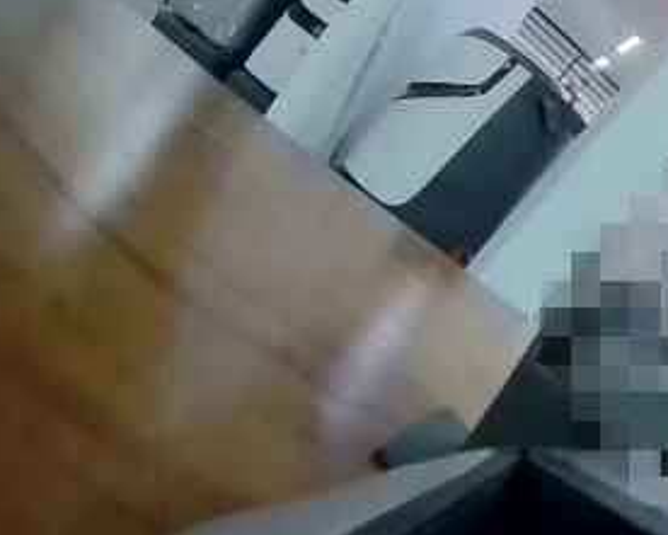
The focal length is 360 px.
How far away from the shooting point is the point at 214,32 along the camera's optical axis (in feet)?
6.352

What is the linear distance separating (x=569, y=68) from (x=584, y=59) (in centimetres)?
29.8

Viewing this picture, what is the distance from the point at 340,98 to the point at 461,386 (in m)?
1.104

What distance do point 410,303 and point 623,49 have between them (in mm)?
6184

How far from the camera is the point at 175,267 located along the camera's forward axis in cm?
24.2

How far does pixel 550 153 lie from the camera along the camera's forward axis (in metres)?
1.092

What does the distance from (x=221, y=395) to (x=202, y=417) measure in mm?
17

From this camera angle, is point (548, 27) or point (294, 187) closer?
point (294, 187)

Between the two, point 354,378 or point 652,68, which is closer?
point 354,378

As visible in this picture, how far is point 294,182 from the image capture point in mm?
475

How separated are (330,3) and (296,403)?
6.328ft

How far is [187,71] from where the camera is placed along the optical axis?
0.576 meters

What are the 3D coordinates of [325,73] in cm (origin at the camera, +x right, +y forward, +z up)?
(-6.1, 114.5, 60.7)

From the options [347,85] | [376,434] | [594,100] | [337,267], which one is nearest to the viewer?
[376,434]

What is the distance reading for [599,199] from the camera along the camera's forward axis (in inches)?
30.15

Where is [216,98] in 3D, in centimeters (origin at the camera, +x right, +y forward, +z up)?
(-18.6, 55.7, 24.3)

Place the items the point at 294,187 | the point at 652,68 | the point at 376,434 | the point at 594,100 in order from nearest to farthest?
1. the point at 376,434
2. the point at 294,187
3. the point at 652,68
4. the point at 594,100

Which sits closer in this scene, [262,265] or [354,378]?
[354,378]

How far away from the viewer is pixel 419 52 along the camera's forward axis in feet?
4.794

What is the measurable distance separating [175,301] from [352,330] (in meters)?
0.126

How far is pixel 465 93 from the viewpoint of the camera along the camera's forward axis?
1207 millimetres

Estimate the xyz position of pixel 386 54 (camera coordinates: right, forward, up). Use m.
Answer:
(0.133, 1.226, 0.758)

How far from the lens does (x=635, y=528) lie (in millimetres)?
44
